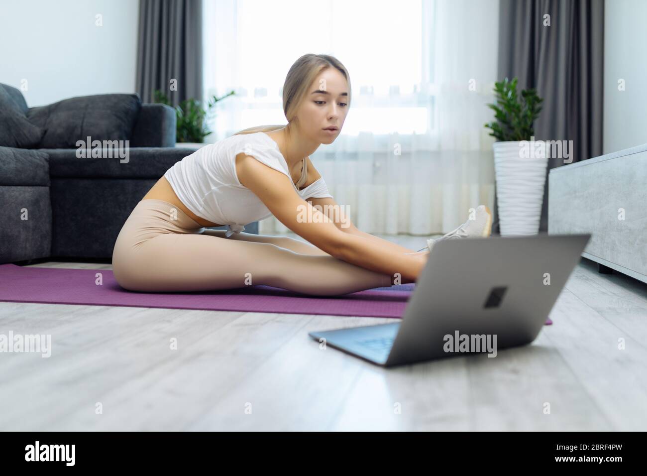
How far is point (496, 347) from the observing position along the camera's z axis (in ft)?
3.65

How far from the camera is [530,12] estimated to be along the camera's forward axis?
4348mm

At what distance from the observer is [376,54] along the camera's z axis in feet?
15.1

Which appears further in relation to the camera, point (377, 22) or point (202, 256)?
point (377, 22)

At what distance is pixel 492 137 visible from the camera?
14.8 ft

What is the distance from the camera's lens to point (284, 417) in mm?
767

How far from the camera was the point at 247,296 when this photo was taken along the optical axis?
1.73 m

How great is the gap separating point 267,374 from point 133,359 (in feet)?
0.85

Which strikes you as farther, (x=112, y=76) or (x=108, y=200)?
(x=112, y=76)

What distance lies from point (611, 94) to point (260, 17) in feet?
8.94

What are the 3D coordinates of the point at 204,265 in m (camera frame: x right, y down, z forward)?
(-0.34, 0.08, 1.67)

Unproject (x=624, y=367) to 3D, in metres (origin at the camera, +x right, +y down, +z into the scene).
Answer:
(0.53, 0.23, 1.03)

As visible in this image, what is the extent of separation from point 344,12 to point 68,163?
9.13 ft

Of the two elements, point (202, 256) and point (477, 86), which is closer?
point (202, 256)

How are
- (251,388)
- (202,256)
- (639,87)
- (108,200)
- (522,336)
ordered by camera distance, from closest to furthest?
(251,388) → (522,336) → (202,256) → (108,200) → (639,87)

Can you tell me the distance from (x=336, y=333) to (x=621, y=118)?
10.8 ft

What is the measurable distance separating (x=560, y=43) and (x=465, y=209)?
139 cm

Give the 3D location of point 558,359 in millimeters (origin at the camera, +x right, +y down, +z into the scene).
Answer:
(430, 223, 1080)

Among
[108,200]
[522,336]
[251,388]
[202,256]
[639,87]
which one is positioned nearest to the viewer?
[251,388]

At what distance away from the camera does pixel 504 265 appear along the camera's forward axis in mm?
948

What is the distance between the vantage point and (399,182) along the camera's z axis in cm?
464

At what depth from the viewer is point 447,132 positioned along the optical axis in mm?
4531
